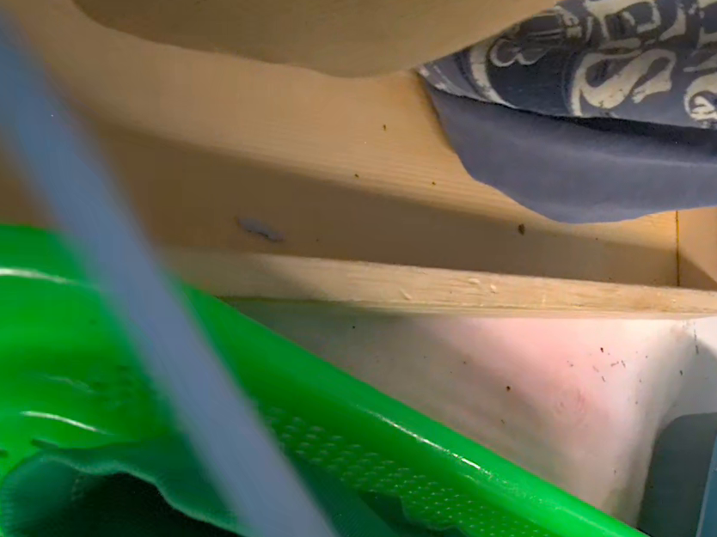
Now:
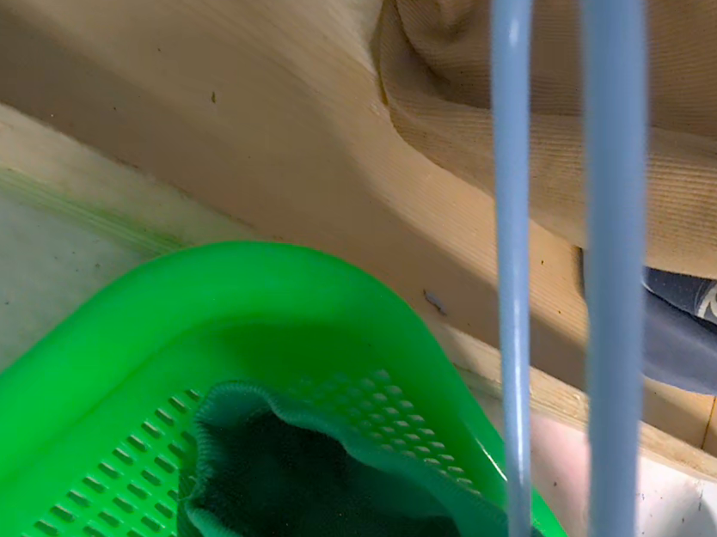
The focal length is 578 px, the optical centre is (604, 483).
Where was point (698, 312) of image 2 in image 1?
[570, 109]
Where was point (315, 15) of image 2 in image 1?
out of view
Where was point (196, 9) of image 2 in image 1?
out of view
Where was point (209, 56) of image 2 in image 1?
out of view
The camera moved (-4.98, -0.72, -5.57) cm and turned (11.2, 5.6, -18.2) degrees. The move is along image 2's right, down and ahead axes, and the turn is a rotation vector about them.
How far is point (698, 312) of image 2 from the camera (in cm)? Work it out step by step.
Match in image 1: (570, 109)
Lens distortion: small, but non-square pixels can throw off triangulation
Estimated depth ~ 31.1 cm
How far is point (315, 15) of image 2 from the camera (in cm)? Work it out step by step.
Match in image 1: out of view, so can't triangulate
Estimated depth ~ 24.1 cm
